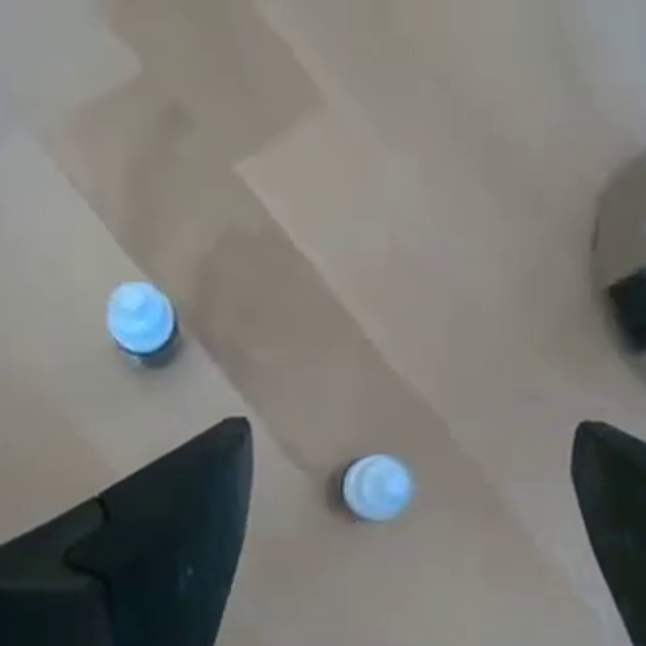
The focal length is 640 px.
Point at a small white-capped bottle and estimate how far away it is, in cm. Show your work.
Location: (376, 486)
Edge pixels: (373, 455), (373, 521)
Apparent span = 521 - 455 = 66 px
Real span ≈ 1.9 cm
Depth = focal length * real span / apparent span = 640 * 1.9 / 66 = 18.4 cm
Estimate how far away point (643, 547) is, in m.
0.085
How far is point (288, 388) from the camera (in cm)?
21.4
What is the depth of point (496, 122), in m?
0.255
